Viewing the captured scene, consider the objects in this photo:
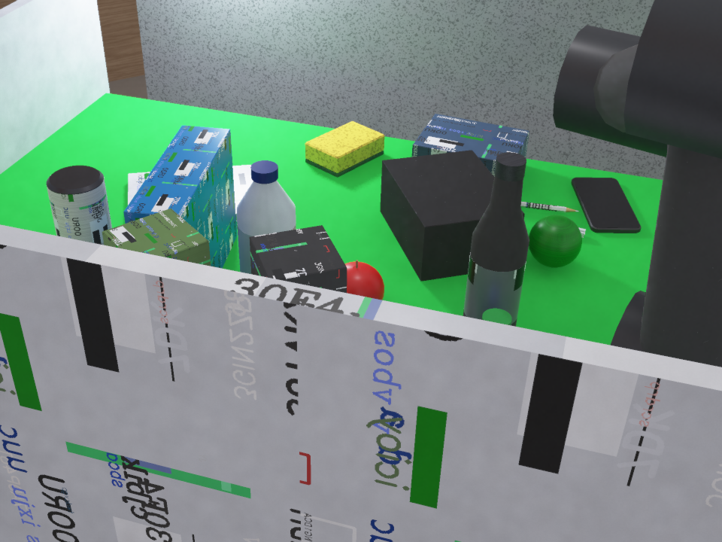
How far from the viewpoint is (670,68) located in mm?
500

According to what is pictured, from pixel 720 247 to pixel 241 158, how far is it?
2.939 feet

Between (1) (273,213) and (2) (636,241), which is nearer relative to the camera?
(1) (273,213)

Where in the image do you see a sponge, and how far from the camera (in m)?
(344,148), 1.330 m

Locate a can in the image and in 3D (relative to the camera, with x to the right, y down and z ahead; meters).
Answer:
[79,203], at (-0.328, -0.078, 1.049)

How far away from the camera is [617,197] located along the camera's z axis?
1.283 m

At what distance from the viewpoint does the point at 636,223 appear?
1.228m

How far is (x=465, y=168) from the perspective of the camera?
1.191 meters

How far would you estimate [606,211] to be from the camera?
49.22 inches

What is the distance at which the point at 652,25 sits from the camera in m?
0.502

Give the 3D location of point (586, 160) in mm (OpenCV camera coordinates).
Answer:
(388, -190, 1549)

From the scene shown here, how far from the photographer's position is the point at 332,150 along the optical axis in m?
1.326

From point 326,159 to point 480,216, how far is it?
32.0 centimetres

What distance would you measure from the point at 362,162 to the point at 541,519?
2.817 feet

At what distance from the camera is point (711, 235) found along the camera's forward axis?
58.6cm

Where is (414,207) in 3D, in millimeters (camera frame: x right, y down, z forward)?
(65, -78, 1107)

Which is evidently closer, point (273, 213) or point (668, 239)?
point (668, 239)

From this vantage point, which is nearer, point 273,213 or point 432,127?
point 273,213

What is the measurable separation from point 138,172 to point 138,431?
2.474 ft
